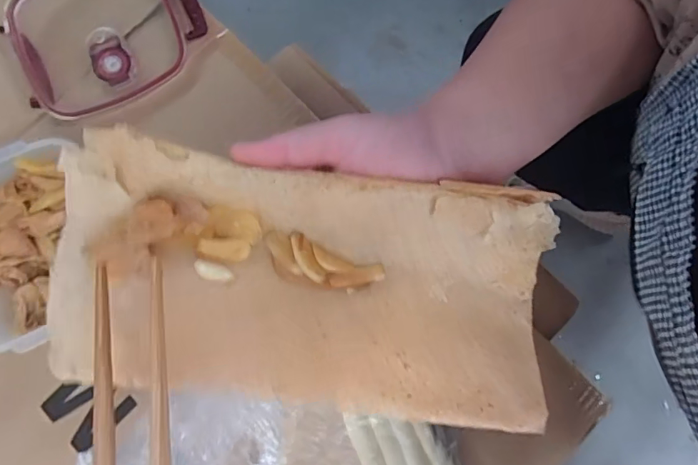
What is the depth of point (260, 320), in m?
0.234
